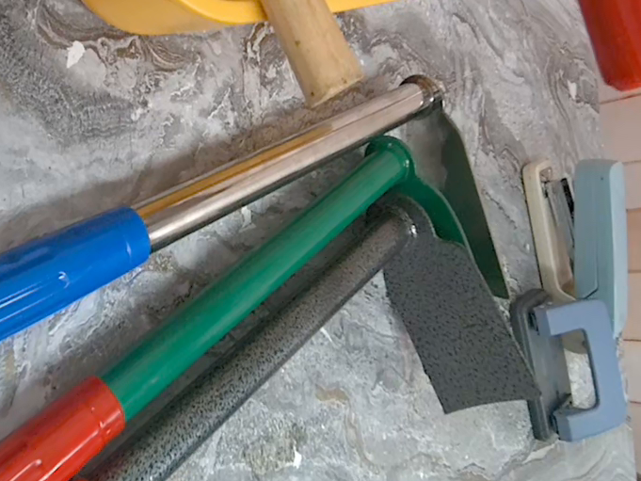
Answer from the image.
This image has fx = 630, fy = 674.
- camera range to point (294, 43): 0.231 m
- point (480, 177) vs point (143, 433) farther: point (480, 177)
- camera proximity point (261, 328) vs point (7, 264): point (7, 264)
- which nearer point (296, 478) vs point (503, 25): point (296, 478)
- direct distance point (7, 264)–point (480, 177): 0.388 m
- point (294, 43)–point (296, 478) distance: 0.218 m
